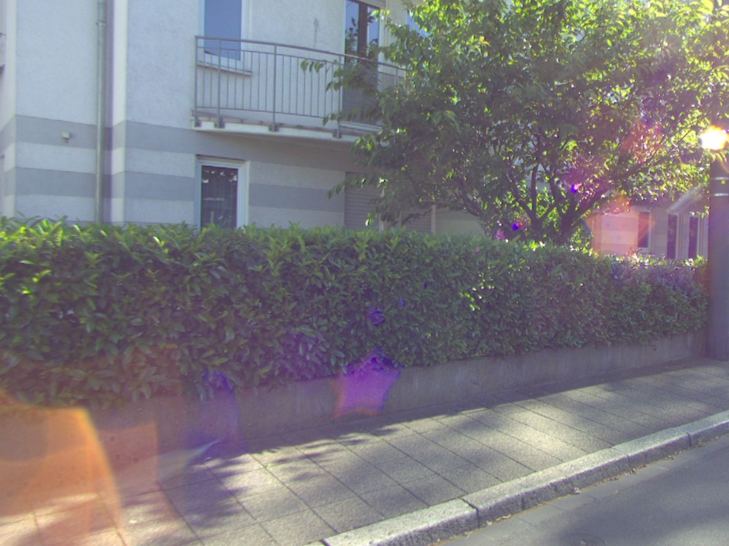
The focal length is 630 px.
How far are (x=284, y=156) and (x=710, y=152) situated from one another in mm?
5690

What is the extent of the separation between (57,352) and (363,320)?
6.52 ft

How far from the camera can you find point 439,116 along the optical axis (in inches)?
238

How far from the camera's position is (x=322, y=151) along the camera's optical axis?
9.51 meters

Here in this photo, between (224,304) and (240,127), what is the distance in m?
4.72

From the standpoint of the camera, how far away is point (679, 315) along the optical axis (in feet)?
24.2

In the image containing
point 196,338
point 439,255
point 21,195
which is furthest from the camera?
point 21,195

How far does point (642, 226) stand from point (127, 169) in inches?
454

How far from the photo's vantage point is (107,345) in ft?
12.8

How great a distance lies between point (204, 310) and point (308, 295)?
722mm

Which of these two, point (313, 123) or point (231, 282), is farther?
point (313, 123)

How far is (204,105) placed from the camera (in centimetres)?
855

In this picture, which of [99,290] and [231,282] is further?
[231,282]

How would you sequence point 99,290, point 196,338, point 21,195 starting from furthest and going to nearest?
1. point 21,195
2. point 196,338
3. point 99,290

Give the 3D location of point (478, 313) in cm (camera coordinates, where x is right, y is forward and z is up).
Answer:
(101, 548, -34)

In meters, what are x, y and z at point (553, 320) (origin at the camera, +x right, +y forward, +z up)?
(1.87, 6.06, -0.45)

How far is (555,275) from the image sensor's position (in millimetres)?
5896

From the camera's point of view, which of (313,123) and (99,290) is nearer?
(99,290)

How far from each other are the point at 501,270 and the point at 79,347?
3.33 meters

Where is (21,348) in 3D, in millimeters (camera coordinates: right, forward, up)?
(-1822, 3674, -387)

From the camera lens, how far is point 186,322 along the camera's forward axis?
13.8 ft

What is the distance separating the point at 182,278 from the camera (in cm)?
410

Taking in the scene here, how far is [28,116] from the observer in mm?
8213
